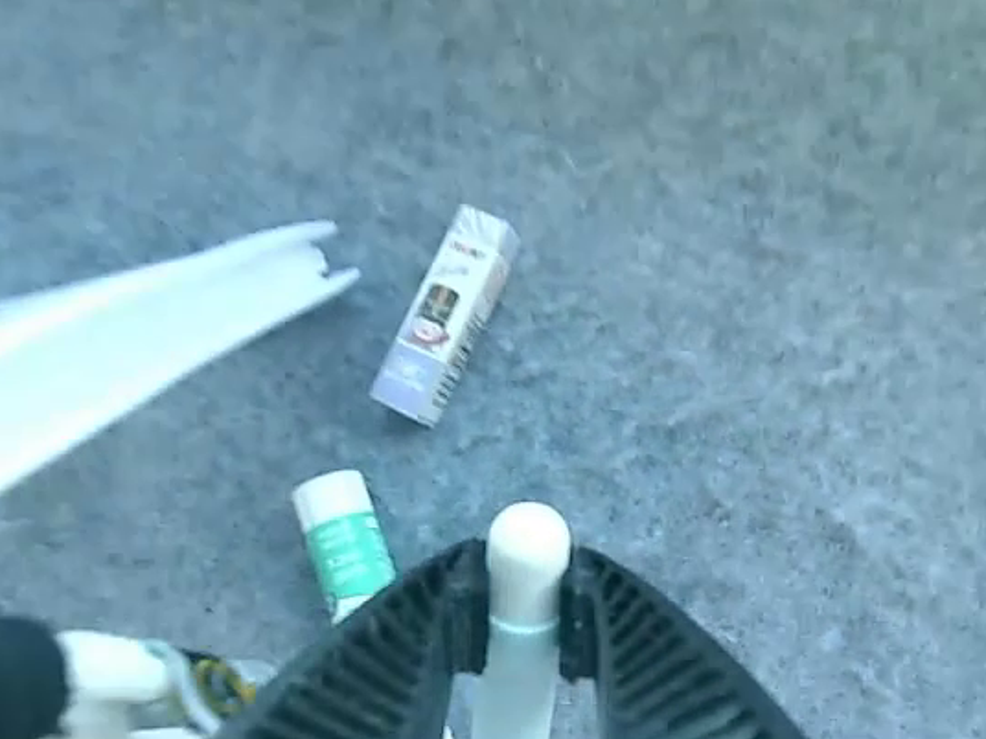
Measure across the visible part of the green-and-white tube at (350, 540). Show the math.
Physical span ≈ 2.0 cm
Edge pixels: (310, 555), (381, 530)
Apparent span = sqrt((381 - 310)^2 + (555 - 530)^2) = 75 px
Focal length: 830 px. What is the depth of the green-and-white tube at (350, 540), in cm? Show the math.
Depth = focal length * physical span / apparent span = 830 * 2.0 / 75 = 22.1 cm
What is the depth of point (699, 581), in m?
0.219
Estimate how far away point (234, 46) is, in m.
0.282
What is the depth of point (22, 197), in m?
0.286
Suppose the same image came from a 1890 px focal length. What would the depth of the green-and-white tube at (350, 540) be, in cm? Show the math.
Depth = focal length * physical span / apparent span = 1890 * 2.0 / 75 = 50.4 cm
